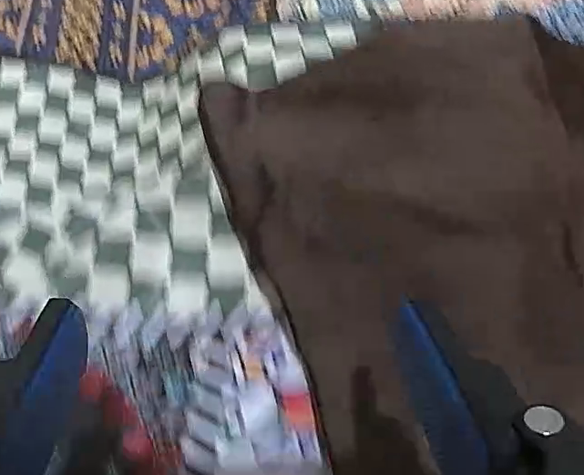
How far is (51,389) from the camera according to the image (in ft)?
0.304

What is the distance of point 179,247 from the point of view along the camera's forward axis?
20.8 centimetres

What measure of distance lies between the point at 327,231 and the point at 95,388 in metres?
0.096

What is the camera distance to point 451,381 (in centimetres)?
9.0

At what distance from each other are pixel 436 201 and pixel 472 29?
8.2 centimetres

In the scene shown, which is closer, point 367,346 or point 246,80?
point 367,346

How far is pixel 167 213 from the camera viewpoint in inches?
8.26

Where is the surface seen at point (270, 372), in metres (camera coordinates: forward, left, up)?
(0.176, 0.006, -0.043)

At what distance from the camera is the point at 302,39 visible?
11.16 inches

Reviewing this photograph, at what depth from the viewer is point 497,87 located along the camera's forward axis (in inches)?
7.95

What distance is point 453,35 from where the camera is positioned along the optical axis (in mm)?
216

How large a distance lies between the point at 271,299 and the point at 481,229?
0.250ft

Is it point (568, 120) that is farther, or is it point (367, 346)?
point (568, 120)

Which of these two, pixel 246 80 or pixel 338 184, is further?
pixel 246 80

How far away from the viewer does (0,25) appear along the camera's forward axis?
0.281 metres

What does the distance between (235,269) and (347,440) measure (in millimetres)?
78

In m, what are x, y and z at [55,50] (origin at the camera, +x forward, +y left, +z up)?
(0.295, 0.139, 0.108)

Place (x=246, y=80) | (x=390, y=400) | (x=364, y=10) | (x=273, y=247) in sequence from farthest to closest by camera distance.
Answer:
(x=364, y=10) > (x=246, y=80) > (x=273, y=247) > (x=390, y=400)

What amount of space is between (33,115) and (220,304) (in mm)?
170

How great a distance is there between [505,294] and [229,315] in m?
0.094

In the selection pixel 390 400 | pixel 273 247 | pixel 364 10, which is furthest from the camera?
pixel 364 10

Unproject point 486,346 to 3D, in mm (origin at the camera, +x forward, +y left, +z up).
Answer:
(165, -60, -35)

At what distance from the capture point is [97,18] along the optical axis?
31.5cm
